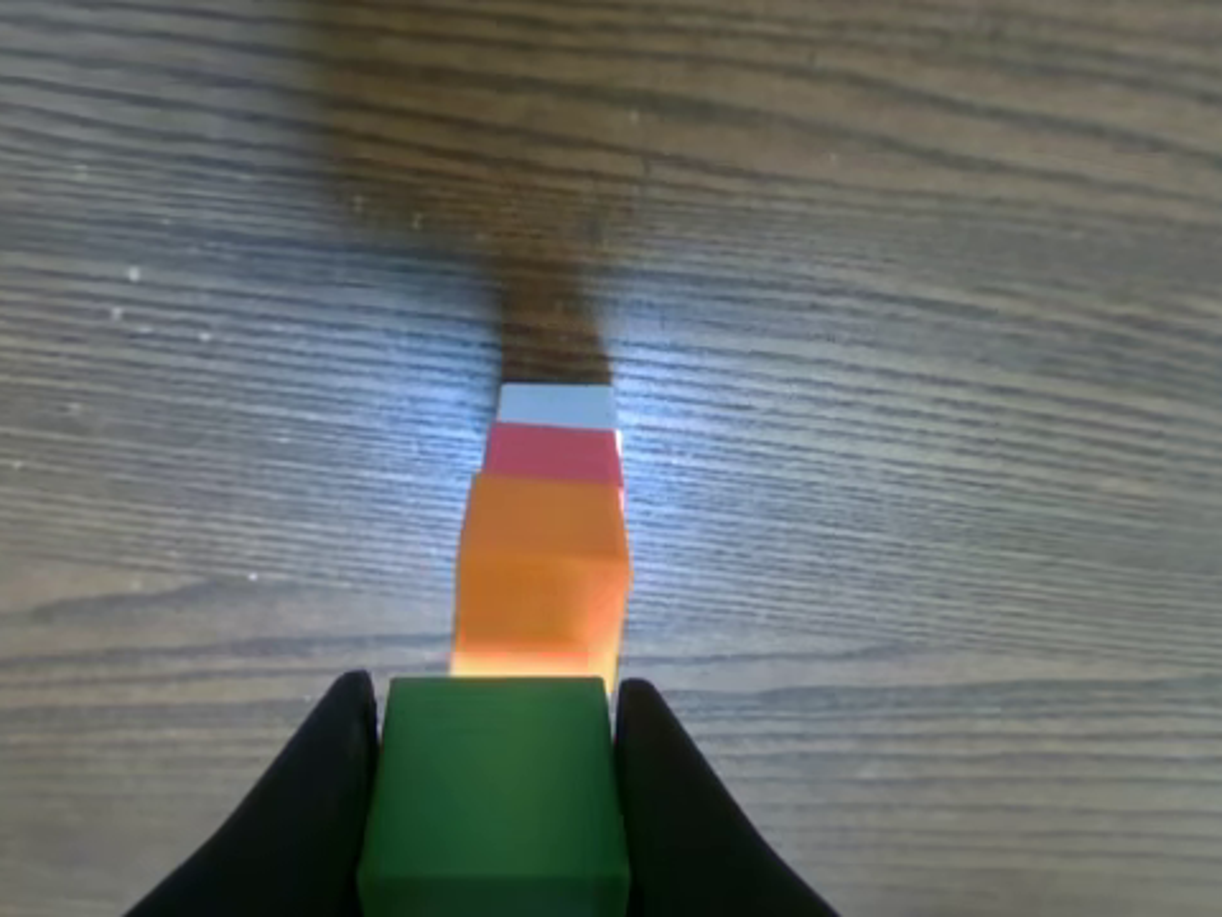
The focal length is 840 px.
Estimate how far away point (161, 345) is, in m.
0.192
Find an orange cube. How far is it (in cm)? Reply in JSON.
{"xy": [543, 564], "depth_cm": 12.3}
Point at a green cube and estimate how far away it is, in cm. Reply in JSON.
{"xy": [492, 826], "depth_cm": 7.5}
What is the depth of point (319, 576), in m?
0.216
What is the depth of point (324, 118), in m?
0.170
